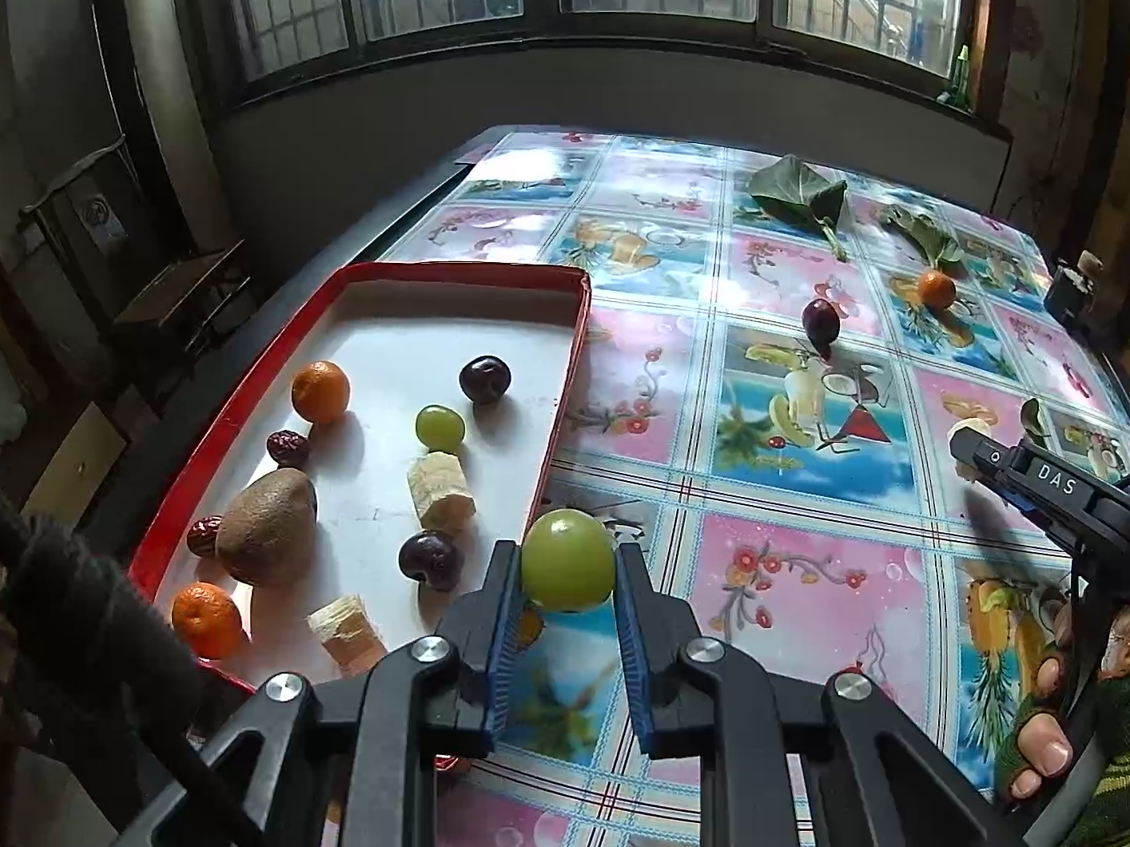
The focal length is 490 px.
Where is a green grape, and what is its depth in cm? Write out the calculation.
Location: (566, 558)
Edges: (567, 509), (567, 610)
Span in pixels = 610 - 509 = 101 px
Physical span ~ 2.4 cm
Distance = focal length * physical span / span in pixels = 490 * 2.4 / 101 = 11.6 cm
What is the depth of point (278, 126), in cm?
125.4
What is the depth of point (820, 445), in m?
0.250
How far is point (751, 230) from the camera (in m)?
0.416
